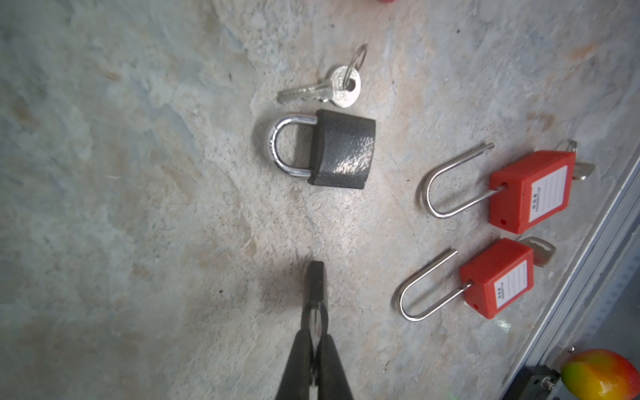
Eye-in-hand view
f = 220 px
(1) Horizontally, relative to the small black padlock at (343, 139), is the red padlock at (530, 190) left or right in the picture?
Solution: right
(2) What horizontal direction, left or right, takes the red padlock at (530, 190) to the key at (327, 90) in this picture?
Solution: left
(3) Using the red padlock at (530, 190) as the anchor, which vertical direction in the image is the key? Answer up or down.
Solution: up
